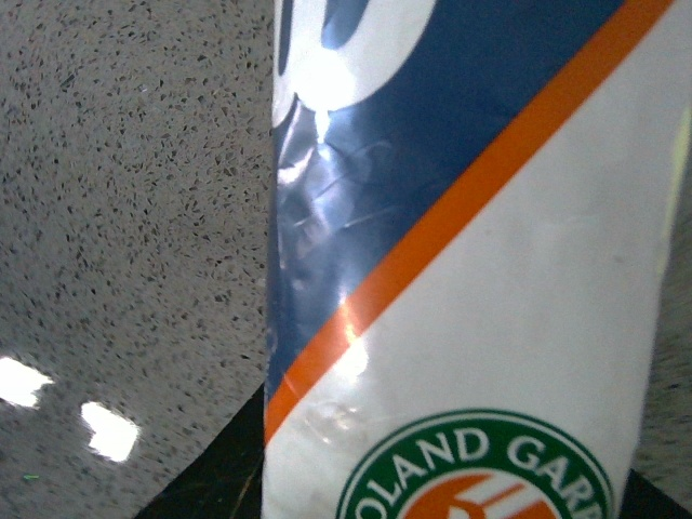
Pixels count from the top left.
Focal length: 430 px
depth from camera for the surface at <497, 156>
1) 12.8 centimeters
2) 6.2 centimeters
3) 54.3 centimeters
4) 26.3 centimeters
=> 2
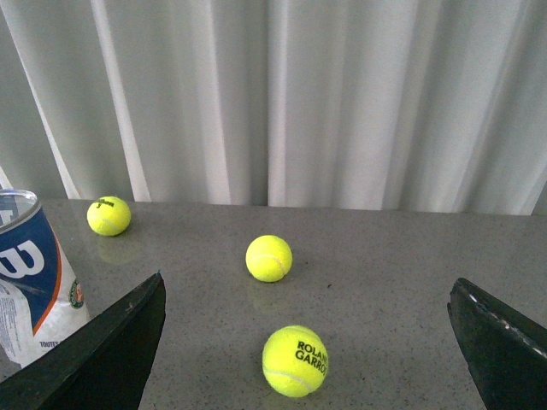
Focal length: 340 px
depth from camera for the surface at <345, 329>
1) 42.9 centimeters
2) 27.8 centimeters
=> 1
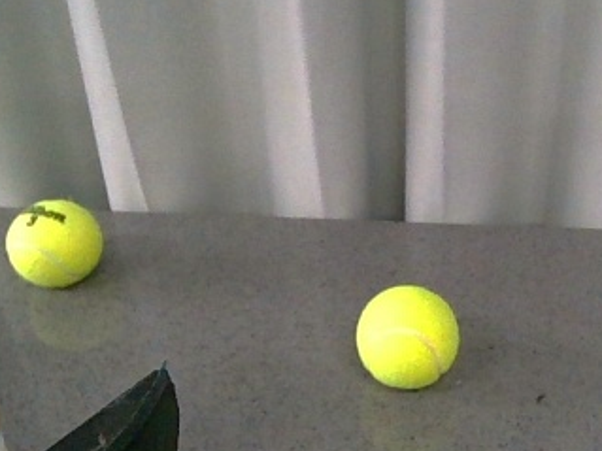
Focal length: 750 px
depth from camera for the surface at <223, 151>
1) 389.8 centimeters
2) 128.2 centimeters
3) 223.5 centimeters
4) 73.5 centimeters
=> 4
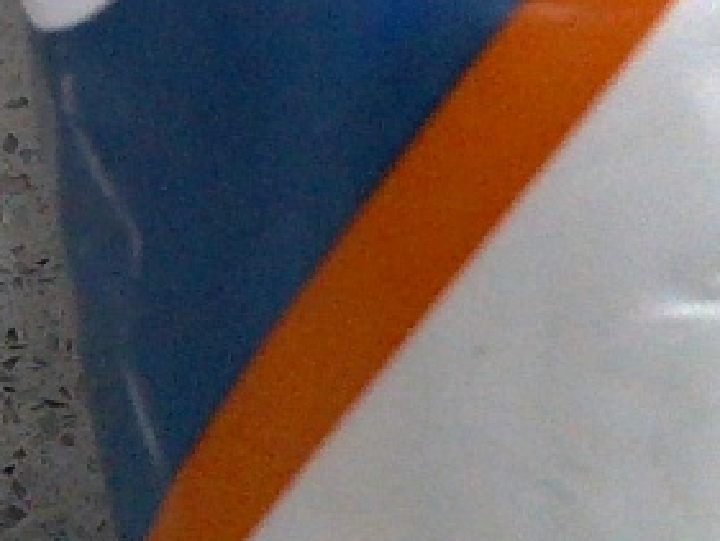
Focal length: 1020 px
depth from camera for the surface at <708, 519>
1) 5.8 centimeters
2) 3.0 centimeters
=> 1
